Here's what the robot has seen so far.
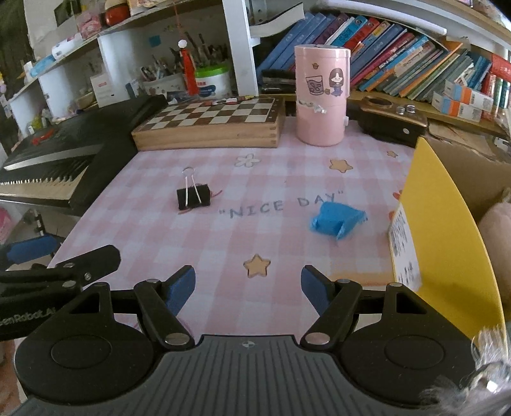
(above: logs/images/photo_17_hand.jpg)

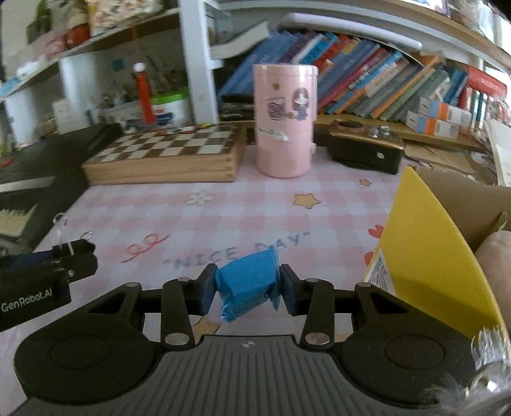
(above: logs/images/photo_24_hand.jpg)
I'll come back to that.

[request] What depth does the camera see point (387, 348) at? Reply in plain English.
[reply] Roughly 47 millimeters.
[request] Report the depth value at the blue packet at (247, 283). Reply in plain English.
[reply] It's about 121 millimeters away.
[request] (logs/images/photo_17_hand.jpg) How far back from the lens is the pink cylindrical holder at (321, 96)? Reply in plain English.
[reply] About 312 millimeters from the camera.
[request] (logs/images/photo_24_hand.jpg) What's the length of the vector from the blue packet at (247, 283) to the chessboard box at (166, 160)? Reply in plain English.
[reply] They're about 270 millimeters apart.
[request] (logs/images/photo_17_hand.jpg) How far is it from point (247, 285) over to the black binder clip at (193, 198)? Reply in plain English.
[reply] The distance is about 138 millimeters.
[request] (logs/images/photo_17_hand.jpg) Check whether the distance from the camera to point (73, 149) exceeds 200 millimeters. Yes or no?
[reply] Yes
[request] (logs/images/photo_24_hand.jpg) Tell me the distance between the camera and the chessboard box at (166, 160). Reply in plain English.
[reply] Looks like 335 millimeters.
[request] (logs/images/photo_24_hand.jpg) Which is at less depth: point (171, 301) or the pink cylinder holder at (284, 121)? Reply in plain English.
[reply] Should be point (171, 301).
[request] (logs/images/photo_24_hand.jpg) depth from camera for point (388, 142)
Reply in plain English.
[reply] The depth is 322 millimeters.
